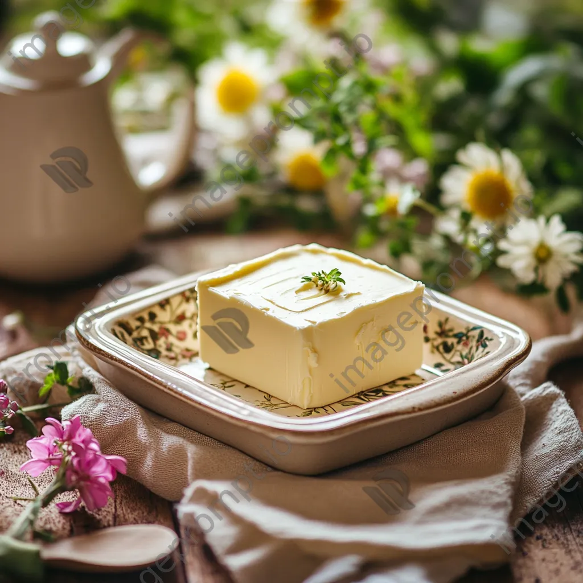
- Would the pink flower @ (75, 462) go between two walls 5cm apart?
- Yes
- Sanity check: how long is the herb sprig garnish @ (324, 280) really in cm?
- Approximately 1.7cm
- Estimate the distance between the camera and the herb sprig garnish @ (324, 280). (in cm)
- Approximately 48.6cm
